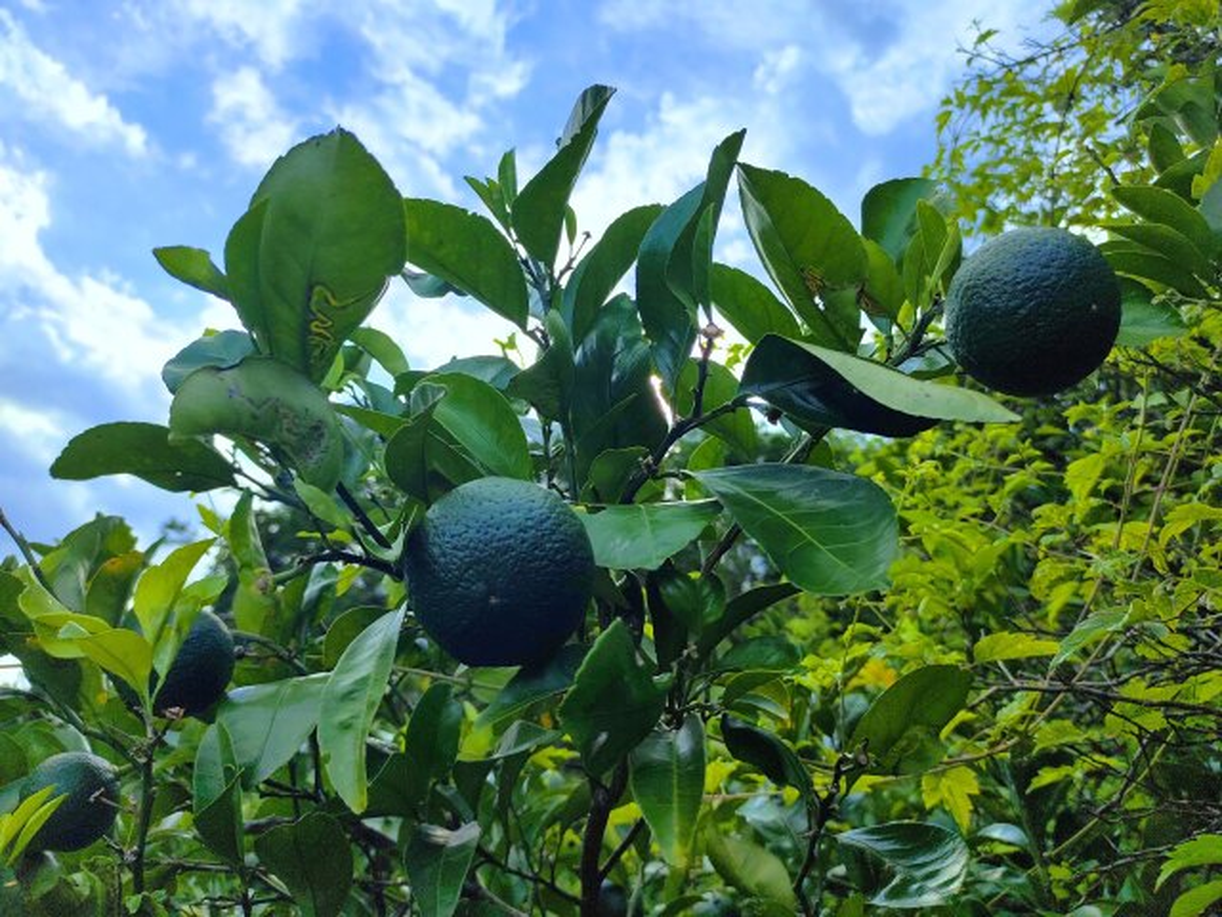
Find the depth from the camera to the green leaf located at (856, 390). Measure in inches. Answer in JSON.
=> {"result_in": 23.2}
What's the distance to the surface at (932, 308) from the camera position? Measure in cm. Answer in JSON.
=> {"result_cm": 65.6}
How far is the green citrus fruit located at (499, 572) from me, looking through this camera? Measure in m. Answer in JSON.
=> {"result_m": 0.567}
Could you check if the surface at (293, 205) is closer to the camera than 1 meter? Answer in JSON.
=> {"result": true}
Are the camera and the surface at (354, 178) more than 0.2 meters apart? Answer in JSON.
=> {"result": true}
